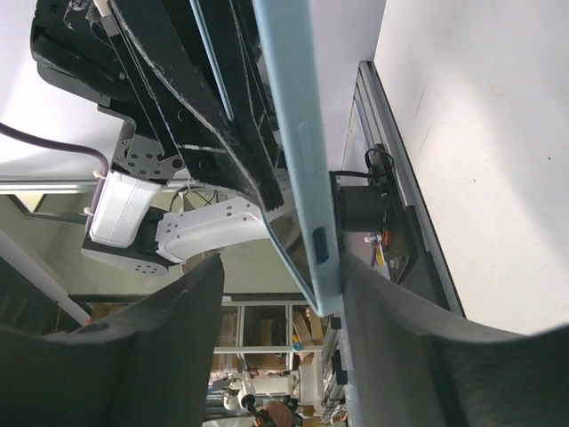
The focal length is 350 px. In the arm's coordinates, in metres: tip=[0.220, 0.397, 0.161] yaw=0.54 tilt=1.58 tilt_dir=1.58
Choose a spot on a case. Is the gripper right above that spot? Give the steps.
Case: pixel (298, 133)
Going straight down, the gripper lands: right of the picture
Offset right in the picture ~ 0.057 m (measured parallel to the ground, though from here the point appears left of the landing spot)
Offset up in the picture ~ -0.040 m
Picture right, in the arm's axes = (cos(yaw), sin(yaw)) = (cos(0.54), sin(0.54)) = (0.858, 0.514)
Picture up, in the arm's axes = (-sin(yaw), cos(yaw)) = (-0.514, 0.858)
Move = offset right * picture right + offset up * picture up = 0.057 * (0.858, 0.514) + (-0.040) * (-0.514, 0.858) = (0.069, -0.005) m
New position = tip + move = (0.220, 0.397) + (0.069, -0.005) = (0.289, 0.392) m
Length of the move = sqrt(0.069**2 + (-0.005)**2) = 0.069 m
Lined up (within 0.02 m)? 0.069 >= 0.02, so no
